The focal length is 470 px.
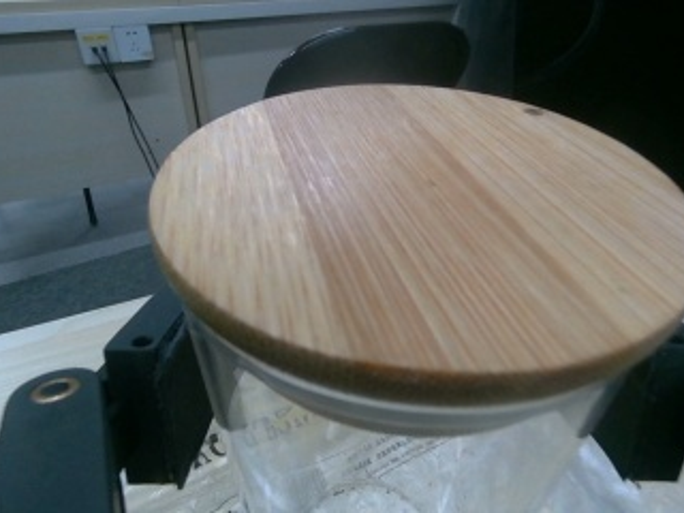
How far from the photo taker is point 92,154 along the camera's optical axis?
4.343 feet

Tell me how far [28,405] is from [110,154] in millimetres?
1465

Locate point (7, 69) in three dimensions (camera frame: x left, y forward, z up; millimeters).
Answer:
(823, 1130, 461)

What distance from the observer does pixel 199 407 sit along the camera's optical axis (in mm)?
80

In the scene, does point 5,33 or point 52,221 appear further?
point 52,221

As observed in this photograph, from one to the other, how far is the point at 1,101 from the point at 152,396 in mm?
1433

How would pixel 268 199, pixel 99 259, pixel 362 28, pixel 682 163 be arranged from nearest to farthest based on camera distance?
pixel 268 199, pixel 362 28, pixel 682 163, pixel 99 259

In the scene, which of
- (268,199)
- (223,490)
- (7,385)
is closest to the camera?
(268,199)

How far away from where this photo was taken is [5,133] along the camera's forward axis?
1202mm

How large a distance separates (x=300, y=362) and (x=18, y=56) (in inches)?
56.25

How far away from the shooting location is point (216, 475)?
0.942 ft

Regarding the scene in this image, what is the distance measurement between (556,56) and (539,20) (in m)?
0.11

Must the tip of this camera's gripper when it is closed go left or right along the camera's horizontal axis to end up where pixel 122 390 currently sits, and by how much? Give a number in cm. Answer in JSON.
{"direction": "left", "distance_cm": 4.2}

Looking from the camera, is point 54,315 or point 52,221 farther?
point 52,221

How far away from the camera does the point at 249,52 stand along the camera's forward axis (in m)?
1.38

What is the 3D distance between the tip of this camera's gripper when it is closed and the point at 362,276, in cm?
6.1

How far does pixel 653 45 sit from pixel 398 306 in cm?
137.9

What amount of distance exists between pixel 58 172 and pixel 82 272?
358 millimetres

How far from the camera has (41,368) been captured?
35.7 cm

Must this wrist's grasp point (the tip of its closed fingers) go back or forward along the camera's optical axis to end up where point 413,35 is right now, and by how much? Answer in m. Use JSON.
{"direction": "forward", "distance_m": 0.713}

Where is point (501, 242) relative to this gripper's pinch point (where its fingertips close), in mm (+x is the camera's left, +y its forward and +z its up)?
(-11, -55, 9)

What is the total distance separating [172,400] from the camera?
0.235 ft

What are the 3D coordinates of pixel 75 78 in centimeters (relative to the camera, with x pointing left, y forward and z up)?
(69.6, 120.3, 46.7)

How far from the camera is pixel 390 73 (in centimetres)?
90.0

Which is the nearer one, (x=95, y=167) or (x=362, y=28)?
(x=362, y=28)

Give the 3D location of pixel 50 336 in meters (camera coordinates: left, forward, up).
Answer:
(0.243, 0.383, -0.067)

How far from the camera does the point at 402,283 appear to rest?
53mm
